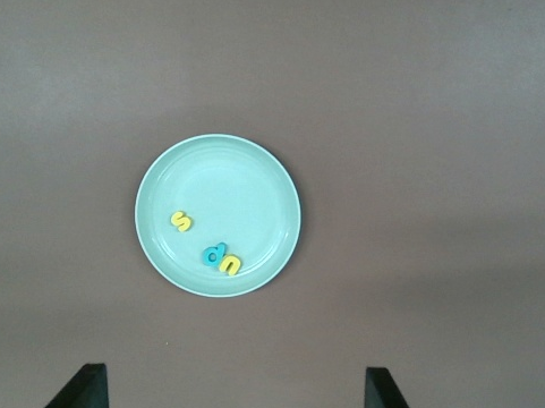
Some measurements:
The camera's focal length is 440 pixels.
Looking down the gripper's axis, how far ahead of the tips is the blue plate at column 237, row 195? 0.384m
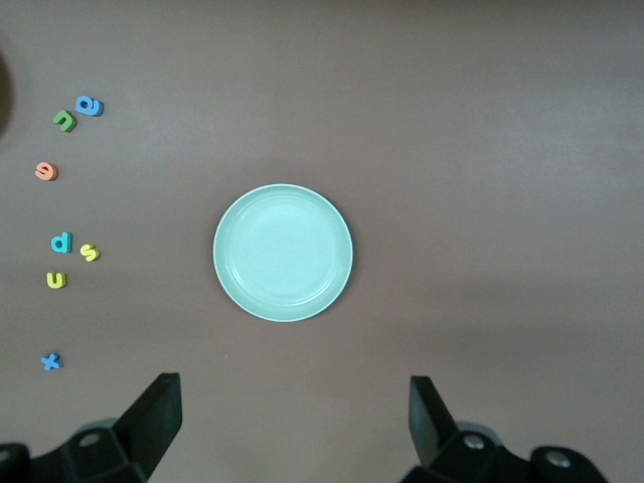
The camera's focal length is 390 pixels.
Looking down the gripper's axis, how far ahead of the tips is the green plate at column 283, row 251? 0.412m
